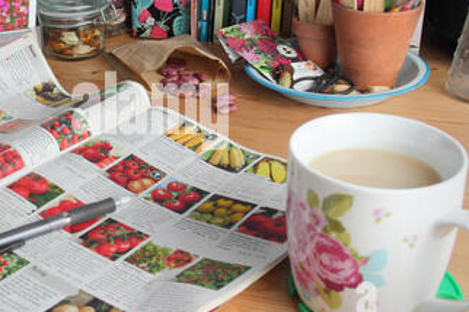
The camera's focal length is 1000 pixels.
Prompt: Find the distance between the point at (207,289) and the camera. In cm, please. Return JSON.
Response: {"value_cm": 57.2}

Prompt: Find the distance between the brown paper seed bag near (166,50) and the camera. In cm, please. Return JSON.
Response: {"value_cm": 84.4}

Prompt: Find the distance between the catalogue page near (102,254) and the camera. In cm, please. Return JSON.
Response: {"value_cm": 60.9}

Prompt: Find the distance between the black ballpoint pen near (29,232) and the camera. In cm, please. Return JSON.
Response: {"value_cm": 61.8}

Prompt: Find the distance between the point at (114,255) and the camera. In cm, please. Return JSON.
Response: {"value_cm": 60.7}

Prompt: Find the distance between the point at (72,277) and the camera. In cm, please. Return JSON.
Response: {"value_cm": 58.9}

